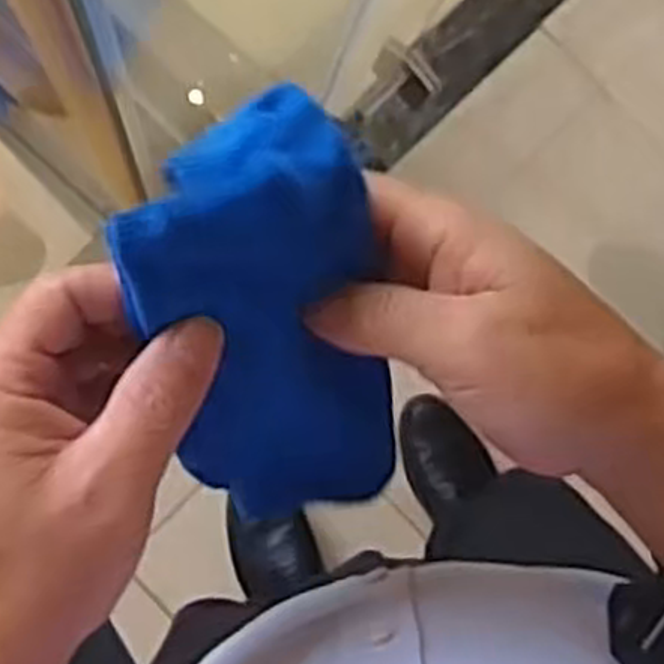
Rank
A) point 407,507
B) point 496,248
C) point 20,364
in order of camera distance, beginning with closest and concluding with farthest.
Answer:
point 20,364 < point 496,248 < point 407,507

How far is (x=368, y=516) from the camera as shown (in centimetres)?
138.3

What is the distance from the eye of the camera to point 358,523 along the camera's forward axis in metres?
1.381

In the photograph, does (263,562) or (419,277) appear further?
(263,562)

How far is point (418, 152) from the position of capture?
1.417 m

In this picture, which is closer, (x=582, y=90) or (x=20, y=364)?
(x=20, y=364)

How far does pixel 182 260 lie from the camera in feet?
1.145

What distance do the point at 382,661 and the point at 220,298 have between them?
0.131 m

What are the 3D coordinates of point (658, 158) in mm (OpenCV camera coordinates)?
(411, -220, 1441)

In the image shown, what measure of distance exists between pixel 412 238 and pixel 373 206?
0.018 meters

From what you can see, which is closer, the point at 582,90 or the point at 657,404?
the point at 657,404

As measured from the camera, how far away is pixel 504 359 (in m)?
0.366

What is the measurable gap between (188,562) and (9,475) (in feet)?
3.591

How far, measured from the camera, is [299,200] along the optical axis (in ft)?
1.158

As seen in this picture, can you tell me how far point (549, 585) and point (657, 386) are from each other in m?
0.108

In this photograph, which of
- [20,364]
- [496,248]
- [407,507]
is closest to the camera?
[20,364]

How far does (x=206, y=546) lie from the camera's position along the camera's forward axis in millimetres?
1399

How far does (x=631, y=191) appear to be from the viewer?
4.742 ft

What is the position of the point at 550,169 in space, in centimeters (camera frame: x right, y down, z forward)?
(27.7, -20.8, 144.2)

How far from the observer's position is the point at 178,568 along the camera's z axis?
4.623 ft

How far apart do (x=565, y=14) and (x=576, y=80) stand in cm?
11.0

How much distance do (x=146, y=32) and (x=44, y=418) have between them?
1173mm

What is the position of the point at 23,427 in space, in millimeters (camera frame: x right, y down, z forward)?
(-95, 29, 343)
